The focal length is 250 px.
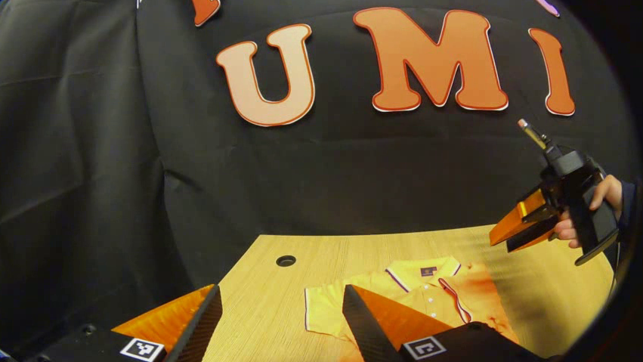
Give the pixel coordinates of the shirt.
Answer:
[476,294]

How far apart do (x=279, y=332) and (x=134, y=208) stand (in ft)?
2.194

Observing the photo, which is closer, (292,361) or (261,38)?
(292,361)

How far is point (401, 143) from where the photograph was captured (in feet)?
2.039

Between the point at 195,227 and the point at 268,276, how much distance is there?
416 mm

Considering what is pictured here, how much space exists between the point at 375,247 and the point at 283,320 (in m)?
0.350

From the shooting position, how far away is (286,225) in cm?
79.8

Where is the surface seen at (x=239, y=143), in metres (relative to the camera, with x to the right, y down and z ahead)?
(-0.252, -0.136, 0.715)

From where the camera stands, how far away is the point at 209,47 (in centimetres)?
60.6

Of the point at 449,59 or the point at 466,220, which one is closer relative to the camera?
the point at 449,59

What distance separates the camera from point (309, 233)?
794 mm

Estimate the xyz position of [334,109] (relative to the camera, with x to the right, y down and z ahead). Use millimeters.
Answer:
(39, -214, 622)

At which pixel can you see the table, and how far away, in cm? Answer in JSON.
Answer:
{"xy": [264, 361], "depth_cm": 30.7}

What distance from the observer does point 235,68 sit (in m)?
0.622

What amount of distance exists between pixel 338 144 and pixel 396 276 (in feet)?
1.362

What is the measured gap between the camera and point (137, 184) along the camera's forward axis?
2.196 feet

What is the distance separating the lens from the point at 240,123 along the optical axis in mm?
693

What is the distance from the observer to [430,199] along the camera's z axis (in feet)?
2.192
